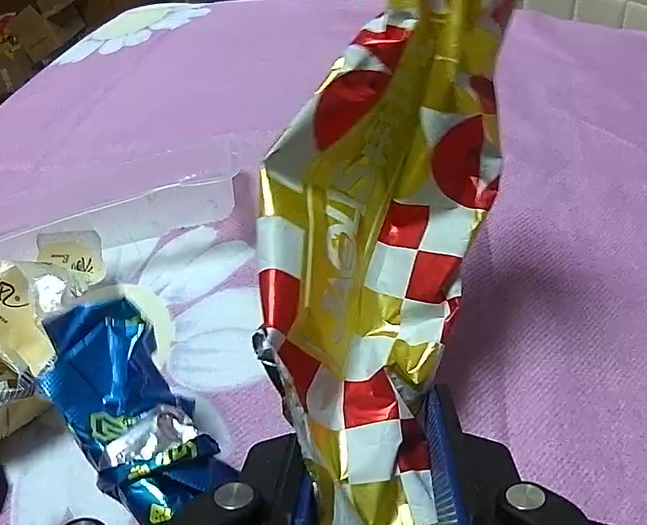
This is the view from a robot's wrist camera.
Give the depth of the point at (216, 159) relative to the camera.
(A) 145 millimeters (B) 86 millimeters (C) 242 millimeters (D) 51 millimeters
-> C
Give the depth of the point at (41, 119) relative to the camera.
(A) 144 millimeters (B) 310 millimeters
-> B
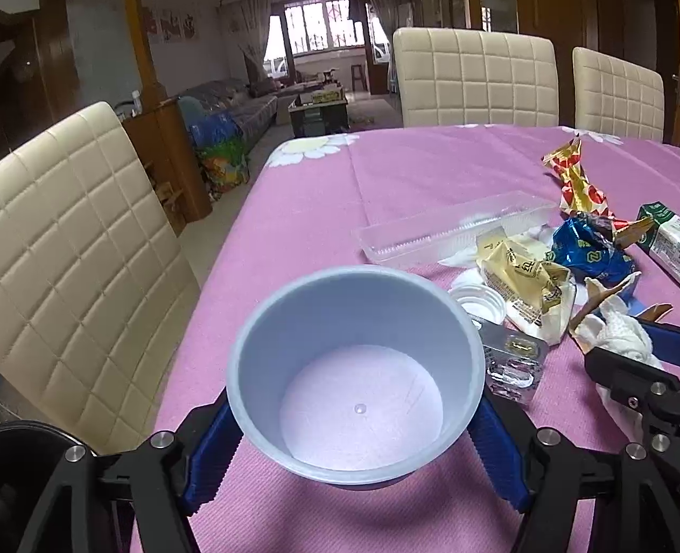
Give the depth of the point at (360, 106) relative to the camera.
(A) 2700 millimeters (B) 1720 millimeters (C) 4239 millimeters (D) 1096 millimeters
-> C
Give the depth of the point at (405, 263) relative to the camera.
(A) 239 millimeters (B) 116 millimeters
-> A
